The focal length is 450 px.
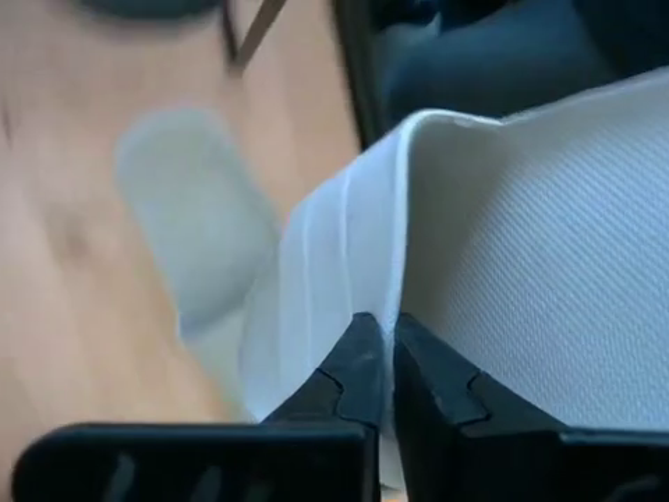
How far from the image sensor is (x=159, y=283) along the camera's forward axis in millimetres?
342

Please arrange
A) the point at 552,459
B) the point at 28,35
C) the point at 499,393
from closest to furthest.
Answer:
the point at 552,459
the point at 499,393
the point at 28,35

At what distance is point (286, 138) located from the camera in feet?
1.152

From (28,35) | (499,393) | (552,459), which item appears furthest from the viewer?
(28,35)

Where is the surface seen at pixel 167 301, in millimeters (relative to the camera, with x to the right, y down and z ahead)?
(-127, 39, 345)

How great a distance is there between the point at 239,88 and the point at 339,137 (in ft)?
0.278

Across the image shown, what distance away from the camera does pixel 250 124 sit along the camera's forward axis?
0.343 metres

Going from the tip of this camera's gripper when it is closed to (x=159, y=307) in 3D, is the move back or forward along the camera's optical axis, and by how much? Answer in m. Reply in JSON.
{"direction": "forward", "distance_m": 0.235}

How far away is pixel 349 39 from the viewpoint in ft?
1.139

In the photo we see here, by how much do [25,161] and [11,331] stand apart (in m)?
0.120

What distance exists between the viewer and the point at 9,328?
31.8 cm

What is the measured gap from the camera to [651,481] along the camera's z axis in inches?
1.36

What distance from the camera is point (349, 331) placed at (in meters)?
0.092

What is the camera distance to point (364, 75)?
35.4 cm

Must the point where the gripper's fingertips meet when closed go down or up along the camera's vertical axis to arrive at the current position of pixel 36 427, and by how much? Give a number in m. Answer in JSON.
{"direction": "down", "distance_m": 0.110}

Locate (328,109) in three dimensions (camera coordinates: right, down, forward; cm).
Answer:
(-0.5, -11.2, 35.8)

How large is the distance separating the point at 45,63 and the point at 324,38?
19.7 centimetres

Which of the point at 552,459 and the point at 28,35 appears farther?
the point at 28,35

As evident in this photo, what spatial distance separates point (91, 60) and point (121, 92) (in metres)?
0.028

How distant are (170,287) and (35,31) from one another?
0.195 m

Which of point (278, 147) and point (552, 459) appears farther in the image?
point (278, 147)

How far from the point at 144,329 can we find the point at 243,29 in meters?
0.238

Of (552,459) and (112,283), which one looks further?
(112,283)

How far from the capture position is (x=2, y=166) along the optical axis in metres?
0.303

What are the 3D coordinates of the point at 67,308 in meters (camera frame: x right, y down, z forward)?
(-0.194, 0.042, 0.327)

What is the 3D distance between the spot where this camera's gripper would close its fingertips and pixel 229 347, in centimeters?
27.6

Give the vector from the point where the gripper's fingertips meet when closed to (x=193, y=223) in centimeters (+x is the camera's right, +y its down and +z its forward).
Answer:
(-11.8, -4.1, 23.3)
